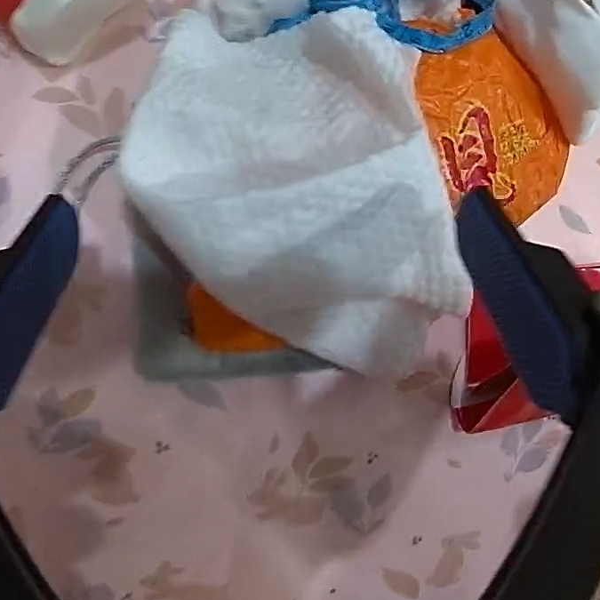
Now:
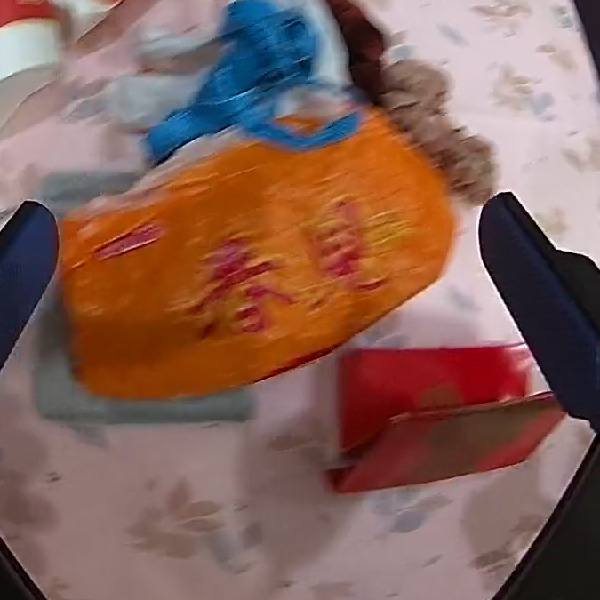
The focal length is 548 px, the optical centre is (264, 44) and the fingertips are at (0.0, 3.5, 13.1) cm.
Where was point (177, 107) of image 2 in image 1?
[283, 17]
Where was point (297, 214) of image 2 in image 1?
[431, 125]
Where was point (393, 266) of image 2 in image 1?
[522, 180]
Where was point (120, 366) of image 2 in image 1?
[235, 315]
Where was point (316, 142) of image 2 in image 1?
[450, 45]
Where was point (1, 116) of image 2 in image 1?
[78, 41]
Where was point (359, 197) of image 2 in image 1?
[490, 106]
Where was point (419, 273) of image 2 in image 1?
[540, 189]
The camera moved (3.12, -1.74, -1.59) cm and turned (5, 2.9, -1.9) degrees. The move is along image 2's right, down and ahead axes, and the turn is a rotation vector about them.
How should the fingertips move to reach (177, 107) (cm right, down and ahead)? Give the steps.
Match in image 1: (283, 17)
Lens distortion: small
Corrected for the turn = (283, 17) rotated by (-5, -2.9, 1.9) degrees = (255, 65)
Disparity in x = 255 - 177 = 78 px
Pixels from centre = 255 - 264 = -9 px
Depth = (focal length × move right - pixels from centre × move ahead) / disparity = (548 × 3.12 - (-9) × (-1.59)) / 78 = (1709.76 - 14.31) / 78 = 1695.45 / 78 = 21.7 cm
Right of the camera = (x - centre x) × depth / focal length = (177 - 264) × 21.7 / 548 = -3.4 cm
Down from the camera = (y - centre y) × depth / focal length = (107 - 44) × 21.7 / 548 = 2.5 cm
Offset = (right, down, depth) - fingertips = (-3.4, 2.5, 21.7) - (0.0, 3.5, 13.1) = (-3.4, -1.0, 8.6) cm
Between the fingers? no
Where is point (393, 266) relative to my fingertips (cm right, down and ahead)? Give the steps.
Match in image 1: (522, 180)
Lens distortion: too large to triangulate
Depth by eye ≈ 17.8 cm
Right of the camera ≈ 4.5 cm
Down from the camera ≈ 7.8 cm
Offset = (right, down, depth) - fingertips = (4.5, 7.8, 17.8) - (0.0, 3.5, 13.1) = (4.5, 4.3, 4.7) cm
Between the fingers? no
